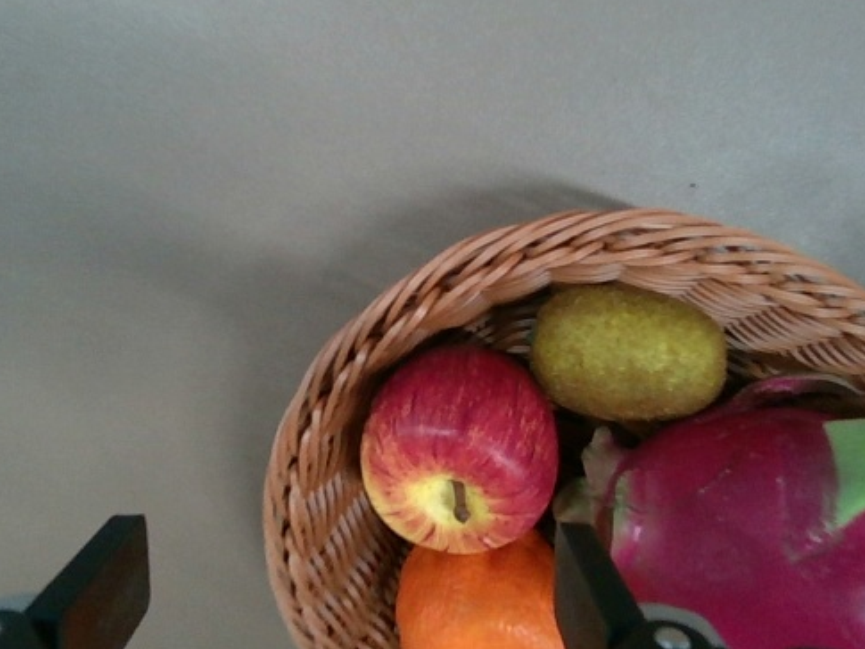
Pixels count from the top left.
Suppose a tracker confused the two and placed the red apple at the yellow-brown kiwi-like fruit at [617, 353]'s location. In the image, is its error toward the left or right?
Answer: Right
Should a rope on the yellow-brown kiwi-like fruit at [617, 353] be pulled rightwards to centre it in the frame?
Answer: No
